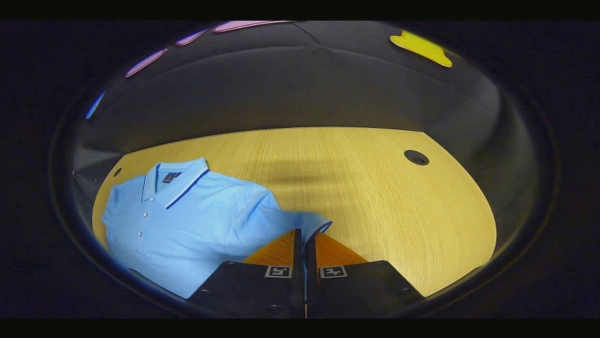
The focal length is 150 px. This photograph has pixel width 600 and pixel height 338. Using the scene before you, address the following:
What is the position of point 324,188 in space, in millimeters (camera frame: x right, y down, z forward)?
(32, 30, 192)

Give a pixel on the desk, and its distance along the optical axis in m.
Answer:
[380,196], 0.171 m

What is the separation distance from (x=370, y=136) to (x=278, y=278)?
33.8cm

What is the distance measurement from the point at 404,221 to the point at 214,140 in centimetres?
44.9

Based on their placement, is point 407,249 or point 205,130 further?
point 205,130

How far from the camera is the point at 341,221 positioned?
6.03 inches

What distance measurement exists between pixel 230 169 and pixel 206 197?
0.076 meters

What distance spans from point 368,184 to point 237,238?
0.189 meters

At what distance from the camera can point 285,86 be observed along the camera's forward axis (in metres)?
0.238

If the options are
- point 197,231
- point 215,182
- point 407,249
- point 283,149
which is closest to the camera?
point 407,249

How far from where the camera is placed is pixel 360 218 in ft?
0.495

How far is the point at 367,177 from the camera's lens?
200 millimetres

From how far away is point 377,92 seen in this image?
0.763 ft

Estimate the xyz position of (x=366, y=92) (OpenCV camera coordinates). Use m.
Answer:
(0.135, -0.185, 0.239)

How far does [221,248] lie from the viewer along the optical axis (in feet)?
0.420

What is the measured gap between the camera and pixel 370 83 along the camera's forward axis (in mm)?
216

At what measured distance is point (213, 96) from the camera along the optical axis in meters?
0.232

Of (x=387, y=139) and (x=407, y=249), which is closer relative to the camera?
(x=407, y=249)
